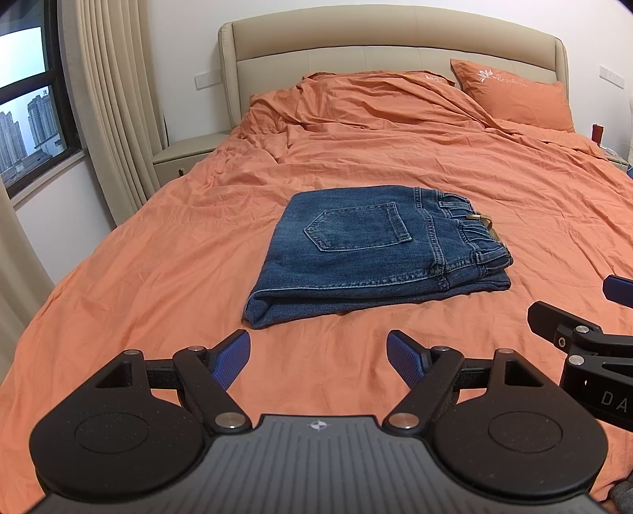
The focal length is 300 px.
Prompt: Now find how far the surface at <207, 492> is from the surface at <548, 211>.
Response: 0.68 metres

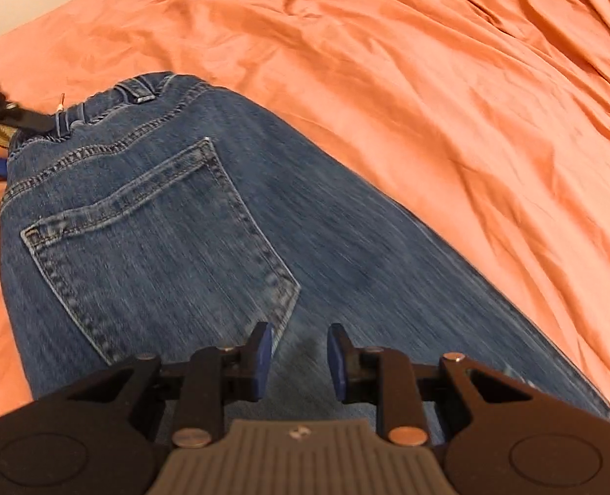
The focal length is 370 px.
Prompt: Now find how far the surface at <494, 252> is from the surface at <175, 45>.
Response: 0.35 metres

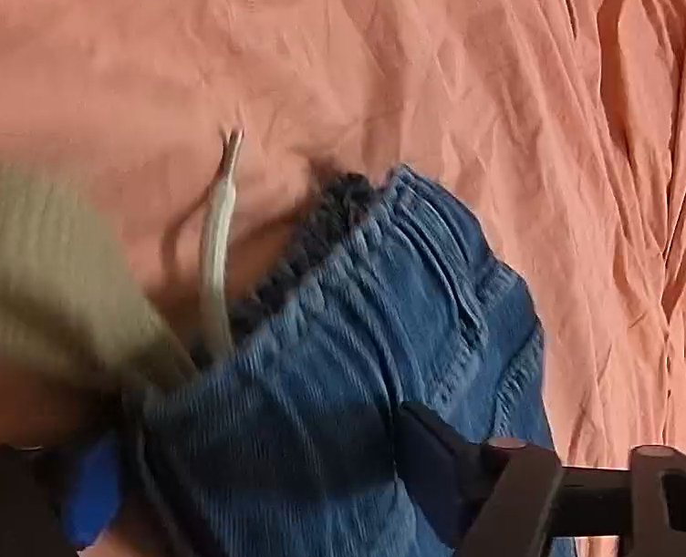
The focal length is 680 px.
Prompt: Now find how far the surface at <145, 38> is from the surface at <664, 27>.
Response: 0.93 metres

